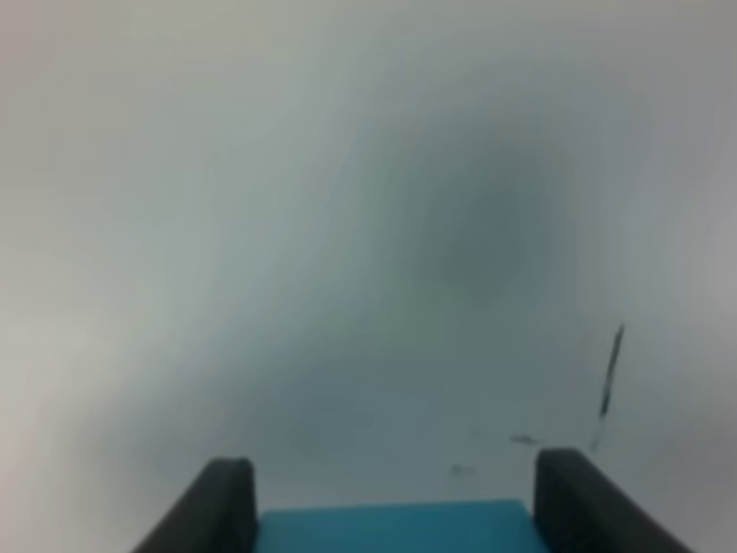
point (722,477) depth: 0.201 m.
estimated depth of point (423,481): 0.191 m.
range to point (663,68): 0.193 m.
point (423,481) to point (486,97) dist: 0.088 m.
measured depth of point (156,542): 0.092 m.
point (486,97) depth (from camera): 0.188 m.
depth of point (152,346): 0.180 m.
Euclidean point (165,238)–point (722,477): 0.142 m.
